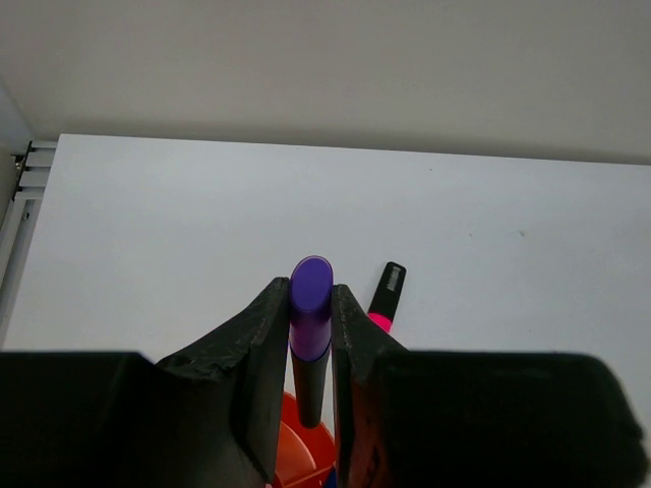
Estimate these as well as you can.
Q1. Tell me whether the purple marker located at column 309, row 291 is closer to the camera than the point at column 631, row 102. Reply YES or NO.
A1. YES

Q2. Work out which of the point at column 644, row 184 and the point at column 620, row 469 is closer to the camera.
A2. the point at column 620, row 469

Q3. how far away is the point at column 468, row 100 from the camera in this shot
[cm]
A3. 52.2 cm

